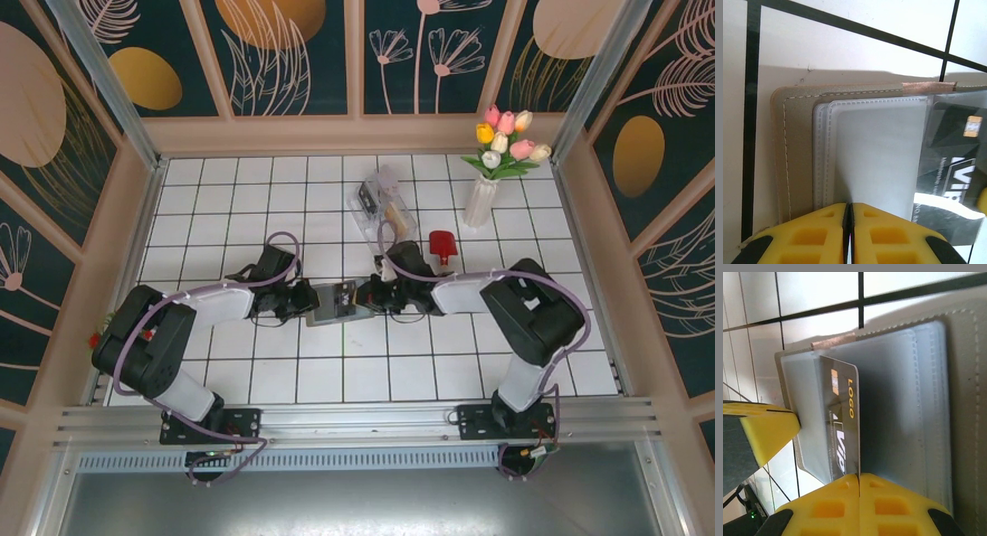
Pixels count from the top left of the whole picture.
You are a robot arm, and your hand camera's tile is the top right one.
Prompt: Looking at this photo, is the surface at (852,83) farther from the camera than the surface at (910,244)?
Response: yes

Prompt: Roughly how far is the card holder near (799,143) from the surface at (984,9) in the actual scene? Measure in mm. Reply in plain English.
Response: The direct distance between the card holder near (799,143) and the surface at (984,9) works out to 136 mm.

Prompt: what is distance of the surface at (787,115) to the camera
Measure in mm. Reply in plain English.
Response: Along the camera's viewing axis, the surface at (787,115) is 73 mm out.

Prompt: Estimate the distance from the camera to the card holder near (799,143). Measure in mm. Reply in plain English.
Response: The card holder near (799,143) appears at a camera distance of 76 mm.

